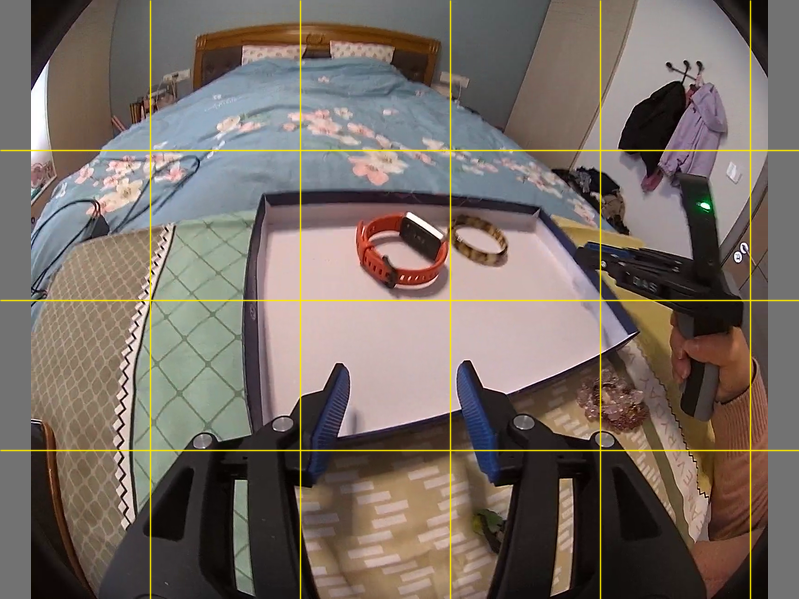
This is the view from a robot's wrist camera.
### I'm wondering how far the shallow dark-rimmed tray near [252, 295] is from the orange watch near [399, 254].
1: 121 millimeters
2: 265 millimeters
1

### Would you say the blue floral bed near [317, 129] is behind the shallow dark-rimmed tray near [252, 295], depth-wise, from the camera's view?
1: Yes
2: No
1

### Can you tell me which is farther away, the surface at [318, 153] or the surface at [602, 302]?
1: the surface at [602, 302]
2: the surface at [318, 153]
2

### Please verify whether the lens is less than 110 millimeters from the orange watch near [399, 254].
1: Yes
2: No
2

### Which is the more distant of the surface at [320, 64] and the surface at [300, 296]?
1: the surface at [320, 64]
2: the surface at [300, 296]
1

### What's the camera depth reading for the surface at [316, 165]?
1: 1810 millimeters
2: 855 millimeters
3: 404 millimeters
3

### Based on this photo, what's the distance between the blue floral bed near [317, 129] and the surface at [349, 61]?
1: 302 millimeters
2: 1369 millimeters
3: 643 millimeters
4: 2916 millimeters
2

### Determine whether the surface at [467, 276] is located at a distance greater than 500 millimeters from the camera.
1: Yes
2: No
2

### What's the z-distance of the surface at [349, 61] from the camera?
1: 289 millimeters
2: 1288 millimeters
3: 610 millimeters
2

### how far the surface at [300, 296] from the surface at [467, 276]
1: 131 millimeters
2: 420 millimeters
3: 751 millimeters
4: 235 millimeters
1

